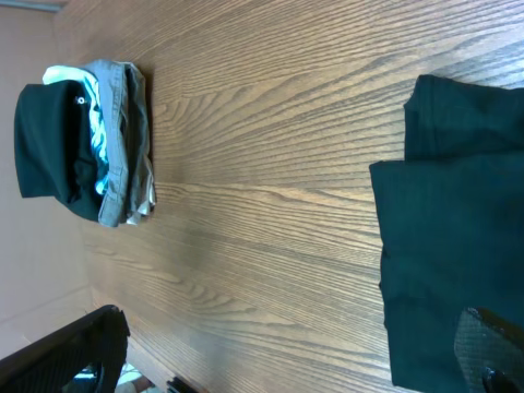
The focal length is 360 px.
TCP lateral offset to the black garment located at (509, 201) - Right 13 cm
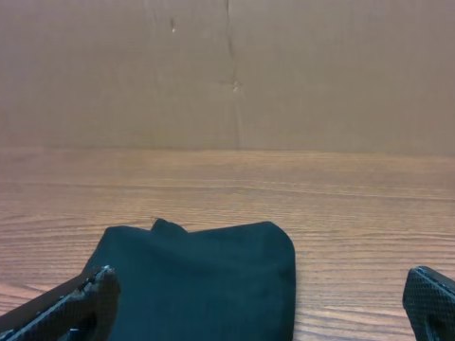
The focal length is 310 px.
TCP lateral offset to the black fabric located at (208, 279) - Left 5 cm
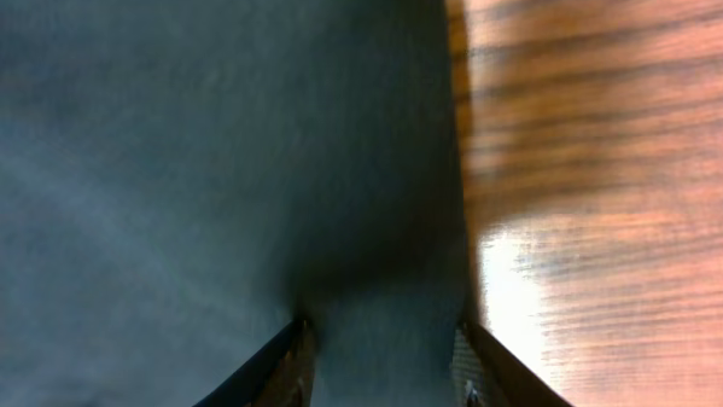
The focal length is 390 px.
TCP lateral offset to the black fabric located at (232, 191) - Left 4 cm
